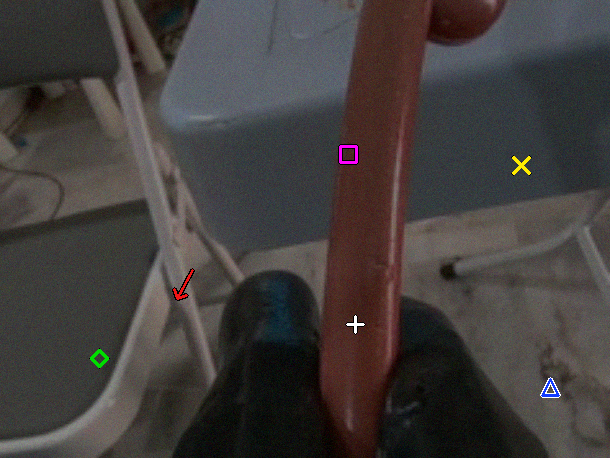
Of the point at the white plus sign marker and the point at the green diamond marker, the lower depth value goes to the point at the white plus sign marker.
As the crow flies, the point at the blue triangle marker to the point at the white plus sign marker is 940 mm.
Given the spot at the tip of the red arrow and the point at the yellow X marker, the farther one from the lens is the spot at the tip of the red arrow.
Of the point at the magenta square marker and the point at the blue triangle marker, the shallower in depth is the point at the magenta square marker.
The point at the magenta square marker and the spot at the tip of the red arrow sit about 635 mm from each other.
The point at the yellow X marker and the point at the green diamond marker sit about 498 mm from each other.
